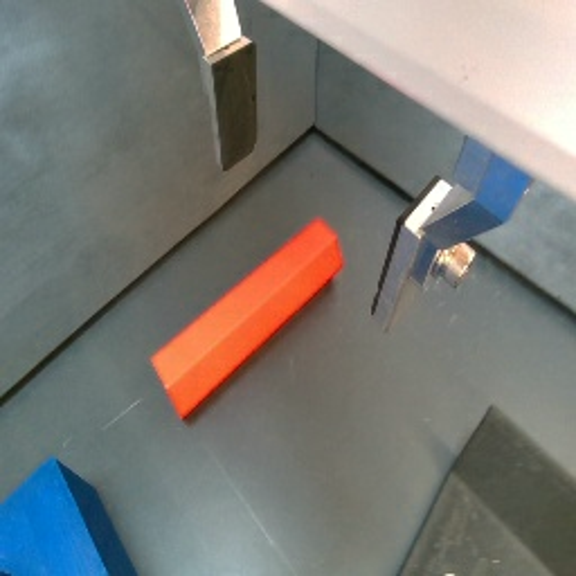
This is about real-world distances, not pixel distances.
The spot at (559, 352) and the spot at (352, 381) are 162 millimetres apart.
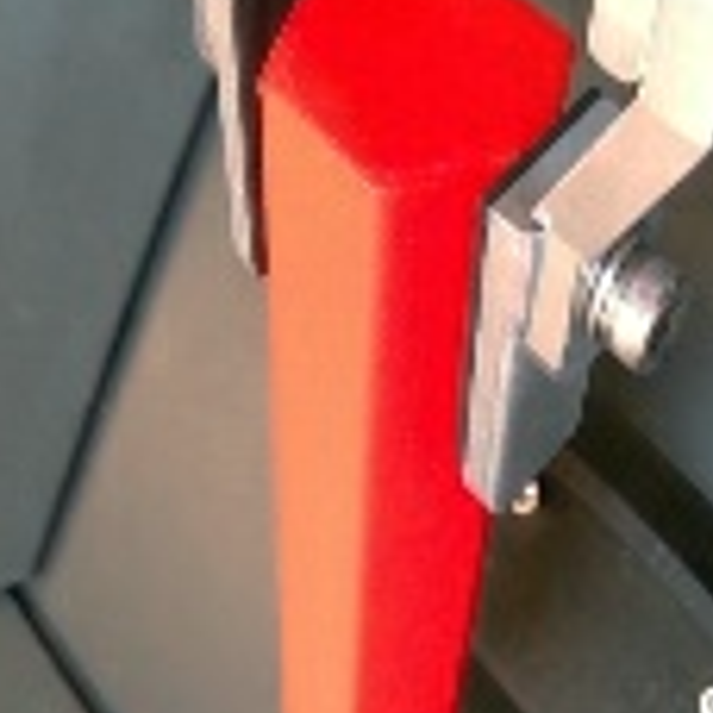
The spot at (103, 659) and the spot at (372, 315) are 347 millimetres apart.
